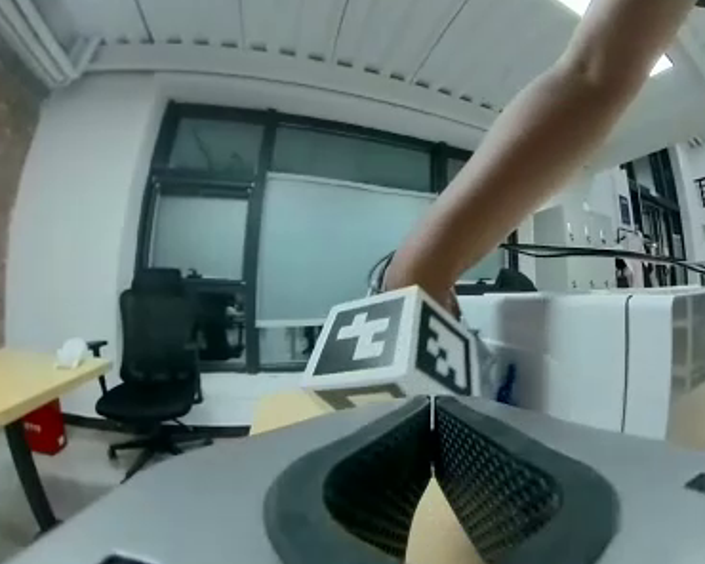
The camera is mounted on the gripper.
Input: So how far away from us is the spot at (223, 172) in this picture?
Output: 2.40 meters.
Input: If you measured straight from the spot at (665, 223) to the spot at (223, 172) with a ruler, what would you get?
Output: 6.66 meters.
Input: what depth is the spot at (359, 172) at
Output: 2.68 meters.
Input: depth from camera for the spot at (298, 201)
Output: 2.50 meters.
Input: Figure out whether the spot at (345, 189) or the spot at (665, 223) is nearer the camera.
Output: The spot at (345, 189).
Input: What is the depth value of the spot at (646, 141)?
Output: 1.90 meters.
Input: Compute the norm of the vector from the spot at (345, 189) to the spot at (225, 181).
Output: 1.04 meters.
Input: Where along the depth axis is the spot at (225, 181), counting from the camera?
Output: 2.34 meters.
